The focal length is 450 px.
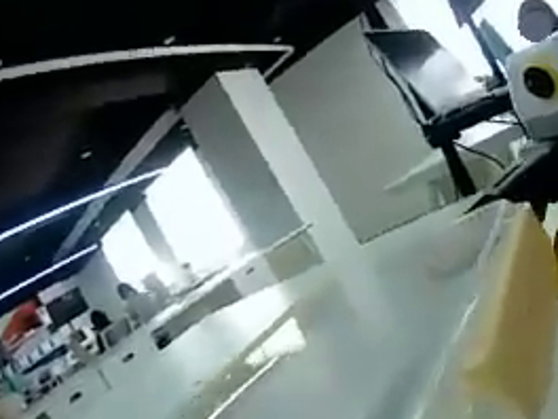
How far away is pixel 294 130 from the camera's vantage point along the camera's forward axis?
5165 mm

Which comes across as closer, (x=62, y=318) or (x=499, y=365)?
(x=499, y=365)

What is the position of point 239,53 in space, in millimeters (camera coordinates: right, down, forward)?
(-452, -1648, 4541)

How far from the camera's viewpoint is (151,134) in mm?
5157

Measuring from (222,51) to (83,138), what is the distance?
1.656 meters

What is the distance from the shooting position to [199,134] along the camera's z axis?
483.1 cm

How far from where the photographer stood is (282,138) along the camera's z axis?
15.089 ft

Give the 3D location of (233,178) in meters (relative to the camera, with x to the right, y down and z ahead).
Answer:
(-0.482, -0.326, 4.693)

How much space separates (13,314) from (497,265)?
7.106m

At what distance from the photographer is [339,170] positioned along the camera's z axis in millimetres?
4966

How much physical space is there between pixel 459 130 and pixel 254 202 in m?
3.812

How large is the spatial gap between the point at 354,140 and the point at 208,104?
5.322ft

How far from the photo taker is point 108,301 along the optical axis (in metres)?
6.105

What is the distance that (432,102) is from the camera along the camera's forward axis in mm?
854

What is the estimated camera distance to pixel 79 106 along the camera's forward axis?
372.4 cm

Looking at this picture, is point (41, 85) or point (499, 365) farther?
point (41, 85)

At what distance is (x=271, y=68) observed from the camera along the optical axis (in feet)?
16.621

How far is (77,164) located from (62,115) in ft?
3.549

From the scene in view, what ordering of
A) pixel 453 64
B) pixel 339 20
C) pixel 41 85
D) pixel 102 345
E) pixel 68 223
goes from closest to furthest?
1. pixel 453 64
2. pixel 41 85
3. pixel 102 345
4. pixel 339 20
5. pixel 68 223

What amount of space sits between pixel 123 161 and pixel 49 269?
214.8 centimetres

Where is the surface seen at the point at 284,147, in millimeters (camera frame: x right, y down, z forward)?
(46, -643, 4586)

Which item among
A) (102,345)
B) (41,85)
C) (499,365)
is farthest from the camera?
(102,345)

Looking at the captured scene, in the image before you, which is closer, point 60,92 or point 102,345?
point 60,92
